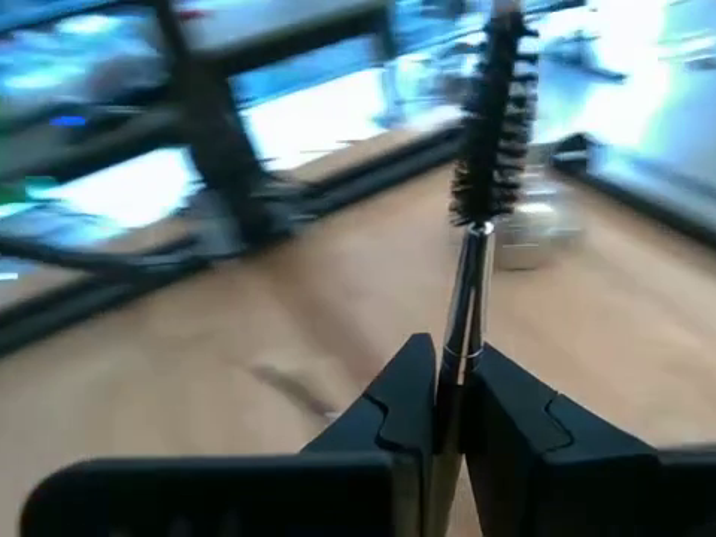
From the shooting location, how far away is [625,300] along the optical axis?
418mm

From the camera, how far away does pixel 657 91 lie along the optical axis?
8.456 ft

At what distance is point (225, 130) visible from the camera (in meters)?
0.54

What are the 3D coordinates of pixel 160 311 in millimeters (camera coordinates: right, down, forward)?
(-221, 48, 568)

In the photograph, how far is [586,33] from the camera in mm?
3116

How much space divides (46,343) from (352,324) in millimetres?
354

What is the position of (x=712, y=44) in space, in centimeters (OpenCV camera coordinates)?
(214.5, -136.4, 271.0)

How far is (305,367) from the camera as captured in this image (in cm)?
45.0

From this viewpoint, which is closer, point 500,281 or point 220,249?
point 500,281

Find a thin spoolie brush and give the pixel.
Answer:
(490,111)

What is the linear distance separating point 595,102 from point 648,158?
629mm

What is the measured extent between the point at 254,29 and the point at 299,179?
0.42 meters

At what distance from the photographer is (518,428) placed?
0.06 meters

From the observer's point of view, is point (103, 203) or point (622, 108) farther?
point (622, 108)

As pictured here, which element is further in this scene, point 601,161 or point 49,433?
point 601,161

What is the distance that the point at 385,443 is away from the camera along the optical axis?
60mm

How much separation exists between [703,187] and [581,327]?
1.95 meters

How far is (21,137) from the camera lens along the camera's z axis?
0.97 meters
